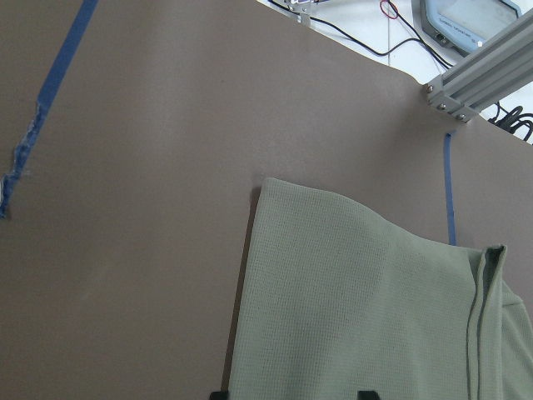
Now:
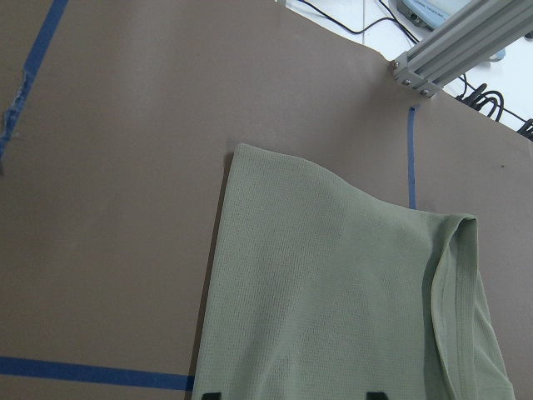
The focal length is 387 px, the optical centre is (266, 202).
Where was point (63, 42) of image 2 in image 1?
[80, 71]
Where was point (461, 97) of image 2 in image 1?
[494, 120]
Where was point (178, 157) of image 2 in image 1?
[202, 194]
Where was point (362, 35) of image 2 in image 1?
[388, 57]
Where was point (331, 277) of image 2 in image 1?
[368, 325]
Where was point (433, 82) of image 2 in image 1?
[470, 106]
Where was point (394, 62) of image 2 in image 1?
[427, 86]
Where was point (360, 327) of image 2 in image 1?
[402, 383]
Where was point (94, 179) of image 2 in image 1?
[110, 221]
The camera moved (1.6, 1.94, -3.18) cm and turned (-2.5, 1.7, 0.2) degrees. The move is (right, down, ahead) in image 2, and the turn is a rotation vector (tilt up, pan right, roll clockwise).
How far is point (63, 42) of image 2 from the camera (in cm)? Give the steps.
Same point in image 1: (80, 71)
Lens distortion: small
With the camera's turn undone = (80, 71) rotated by (2.5, -1.7, -0.2) degrees = (62, 50)
Shift in y = 50 - 42 = 8 px, too small to triangulate
Depth ≈ 31.2 cm
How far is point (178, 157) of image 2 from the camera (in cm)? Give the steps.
Same point in image 1: (202, 194)
Lens distortion: small
With the camera's turn undone = (202, 194) rotated by (2.5, -1.7, -0.2) degrees = (190, 177)
Shift in y = 177 - 157 = 20 px
Pixels from centre = 177 - 202 = -25 px
Depth = (focal length · move down - pixels from centre · move ahead) / shift = (387 · 1.94 - (-25) · (-3.18)) / 20 = (750.78 - 79.5) / 20 = 671.28 / 20 = 33.6 cm
